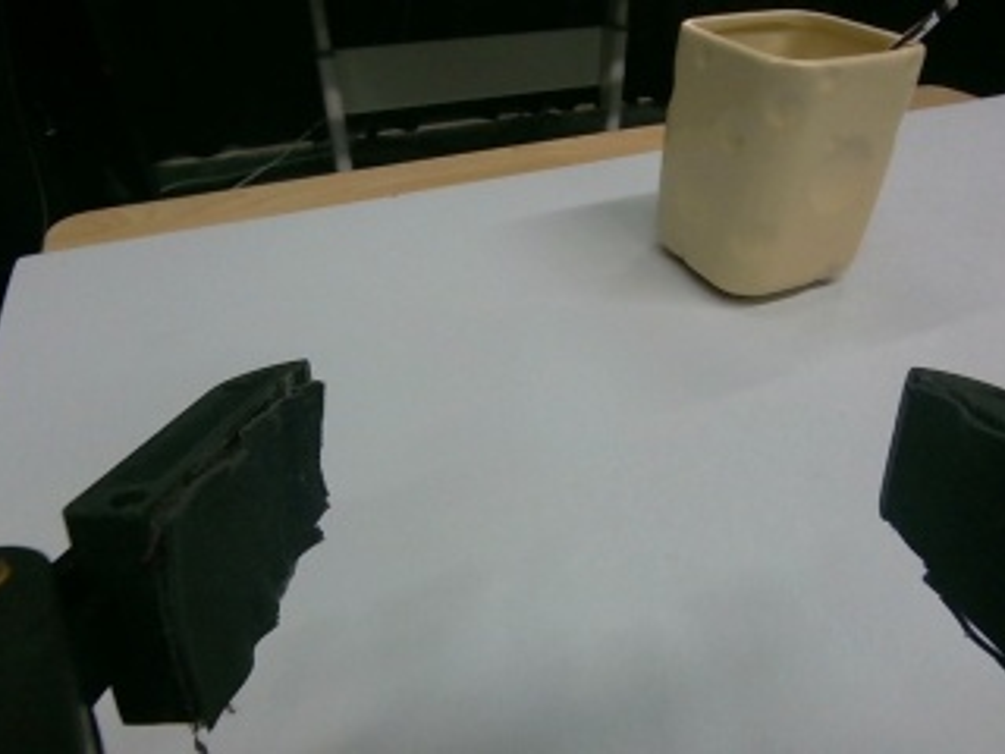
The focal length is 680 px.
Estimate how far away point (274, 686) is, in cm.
18.2
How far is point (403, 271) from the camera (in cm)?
34.9
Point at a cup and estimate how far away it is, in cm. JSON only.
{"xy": [780, 146], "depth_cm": 27.5}
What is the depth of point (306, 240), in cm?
37.3
